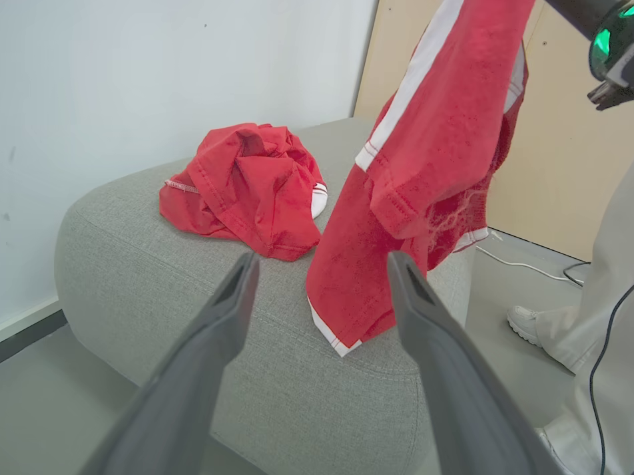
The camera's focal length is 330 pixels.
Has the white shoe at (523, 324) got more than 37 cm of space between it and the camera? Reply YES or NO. YES
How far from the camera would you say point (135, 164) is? 65.1 cm
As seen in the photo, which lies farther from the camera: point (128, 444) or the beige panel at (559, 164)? The beige panel at (559, 164)
